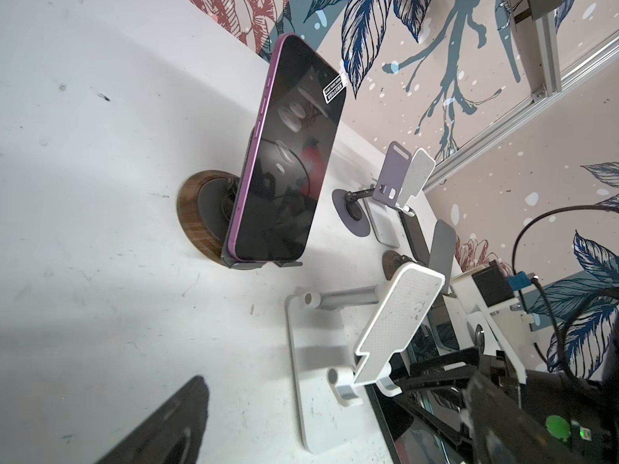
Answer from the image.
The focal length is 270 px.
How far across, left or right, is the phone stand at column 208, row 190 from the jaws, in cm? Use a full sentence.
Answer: The arm's lateral step to align the jaws with the phone stand at column 208, row 190 is 10.7 cm to the left.
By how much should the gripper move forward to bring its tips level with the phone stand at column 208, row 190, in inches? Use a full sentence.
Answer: Measured along the approach axis, the fingertips are short of the phone stand at column 208, row 190 by 6.1 in.
